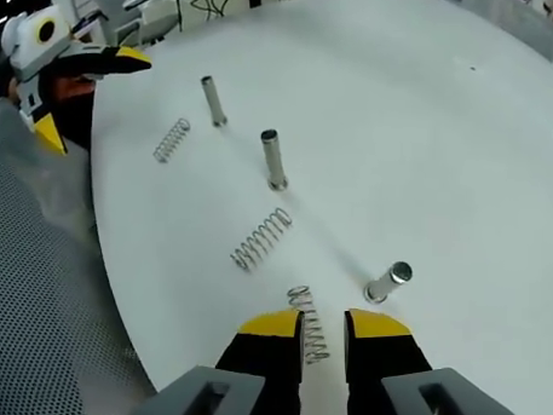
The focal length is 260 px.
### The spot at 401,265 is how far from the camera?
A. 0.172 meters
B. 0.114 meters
B

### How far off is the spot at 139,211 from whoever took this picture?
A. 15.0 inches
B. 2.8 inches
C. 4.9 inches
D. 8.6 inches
D

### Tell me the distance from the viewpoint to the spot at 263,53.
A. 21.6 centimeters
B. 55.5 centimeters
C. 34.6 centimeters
C

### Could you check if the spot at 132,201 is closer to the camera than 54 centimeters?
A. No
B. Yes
B

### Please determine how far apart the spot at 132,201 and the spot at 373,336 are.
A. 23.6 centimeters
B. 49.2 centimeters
A

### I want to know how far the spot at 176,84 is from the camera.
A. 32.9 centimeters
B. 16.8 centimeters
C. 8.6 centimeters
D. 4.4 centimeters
A

